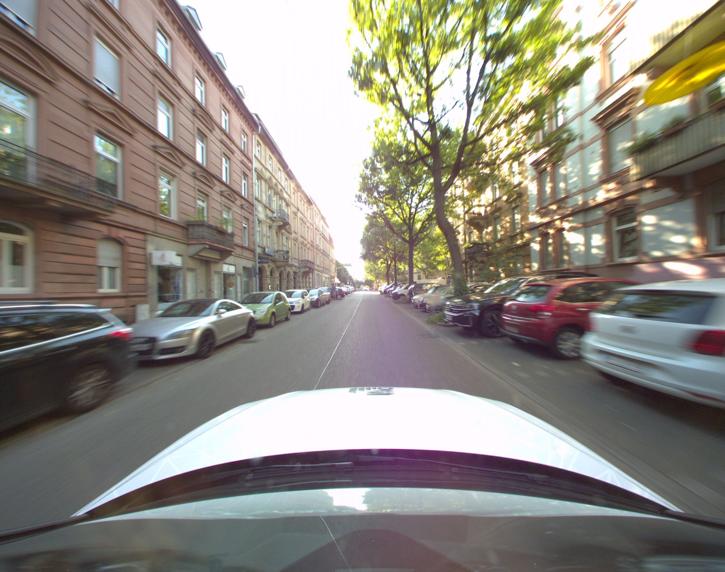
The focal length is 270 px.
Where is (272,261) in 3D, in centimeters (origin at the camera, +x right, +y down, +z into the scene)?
(-931, -225, 2658)

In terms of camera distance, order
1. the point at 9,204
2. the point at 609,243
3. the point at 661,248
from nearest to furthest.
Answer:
the point at 9,204, the point at 661,248, the point at 609,243

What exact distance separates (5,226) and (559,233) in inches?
891

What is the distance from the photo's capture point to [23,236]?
771cm

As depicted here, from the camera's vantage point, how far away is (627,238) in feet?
43.1

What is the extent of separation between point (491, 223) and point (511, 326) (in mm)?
19700

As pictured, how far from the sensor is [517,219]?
19464mm

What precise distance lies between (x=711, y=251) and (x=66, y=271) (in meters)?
19.8

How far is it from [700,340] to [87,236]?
14.3 meters

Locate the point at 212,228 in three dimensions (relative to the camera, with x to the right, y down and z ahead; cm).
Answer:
(-848, -299, 1480)

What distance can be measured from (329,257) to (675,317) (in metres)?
63.1

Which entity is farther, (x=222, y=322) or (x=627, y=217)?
(x=627, y=217)

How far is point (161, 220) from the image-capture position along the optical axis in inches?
484

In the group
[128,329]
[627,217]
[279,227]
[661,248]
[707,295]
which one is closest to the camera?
[707,295]

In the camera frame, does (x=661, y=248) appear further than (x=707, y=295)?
Yes

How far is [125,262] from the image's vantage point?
34.5ft

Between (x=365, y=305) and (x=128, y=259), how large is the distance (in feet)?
47.3

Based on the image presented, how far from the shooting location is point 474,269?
2757 cm

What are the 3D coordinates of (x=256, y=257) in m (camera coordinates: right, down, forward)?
(-8.95, -2.16, 21.96)

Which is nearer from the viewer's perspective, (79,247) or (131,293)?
(79,247)

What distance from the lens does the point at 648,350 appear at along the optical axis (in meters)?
3.03

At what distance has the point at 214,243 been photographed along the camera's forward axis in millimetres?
14760

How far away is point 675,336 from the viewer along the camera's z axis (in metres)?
2.84
